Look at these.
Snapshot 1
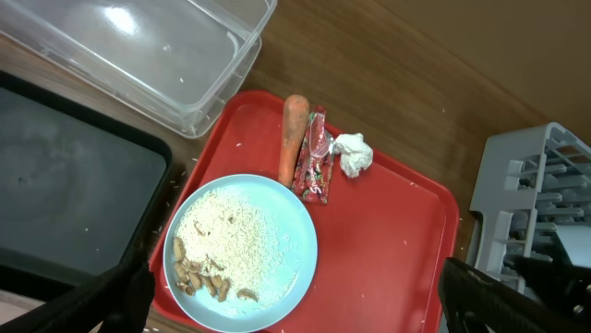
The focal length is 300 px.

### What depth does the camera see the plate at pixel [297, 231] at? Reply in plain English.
The depth at the plate at pixel [297, 231] is 40 cm.

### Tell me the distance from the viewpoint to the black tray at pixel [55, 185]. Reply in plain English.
Relative to the camera, the black tray at pixel [55, 185] sits at a depth of 32 cm.

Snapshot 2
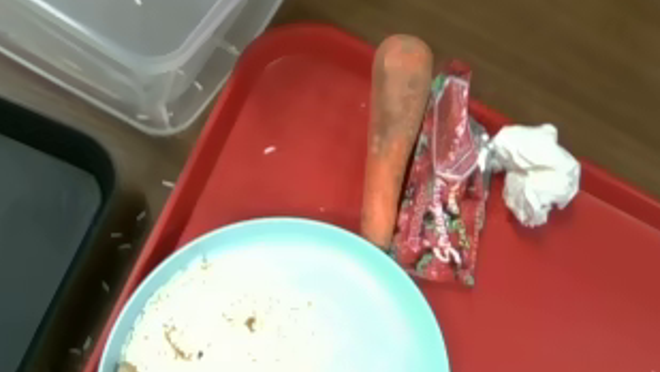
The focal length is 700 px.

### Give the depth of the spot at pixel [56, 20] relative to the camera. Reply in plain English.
Looking through the camera, the spot at pixel [56, 20] is about 30 cm away.

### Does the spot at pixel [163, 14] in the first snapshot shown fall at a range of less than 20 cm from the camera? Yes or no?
No

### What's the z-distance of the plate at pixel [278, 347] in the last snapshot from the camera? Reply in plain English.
The estimated depth of the plate at pixel [278, 347] in the last snapshot from the camera is 38 cm.

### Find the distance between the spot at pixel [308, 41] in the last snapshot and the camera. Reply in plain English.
The depth of the spot at pixel [308, 41] in the last snapshot is 42 cm.

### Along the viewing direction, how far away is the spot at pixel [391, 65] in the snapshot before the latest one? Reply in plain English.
The spot at pixel [391, 65] in the snapshot before the latest one lies at roughly 52 cm from the camera.

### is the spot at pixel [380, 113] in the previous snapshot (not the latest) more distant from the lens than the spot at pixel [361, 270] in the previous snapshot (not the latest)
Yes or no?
Yes

